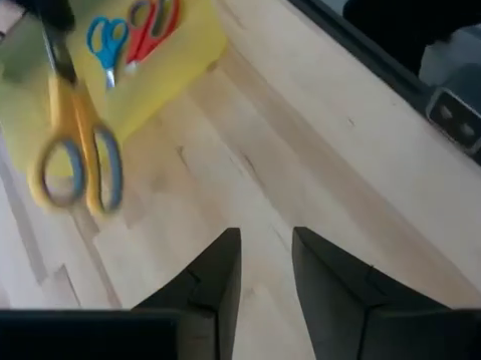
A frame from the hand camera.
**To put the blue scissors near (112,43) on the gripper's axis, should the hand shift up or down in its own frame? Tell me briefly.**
Shift up.

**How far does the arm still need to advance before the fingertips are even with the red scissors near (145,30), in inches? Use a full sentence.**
Depth-wise, along the approach, the red scissors near (145,30) lies in front of the fingers by 12.8 inches.

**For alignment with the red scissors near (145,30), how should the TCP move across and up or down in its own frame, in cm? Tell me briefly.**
Move 12.1 centimeters left and 9.4 centimeters up.

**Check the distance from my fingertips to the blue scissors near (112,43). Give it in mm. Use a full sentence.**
The blue scissors near (112,43) lies roughly 382 millimeters from the fingertips.

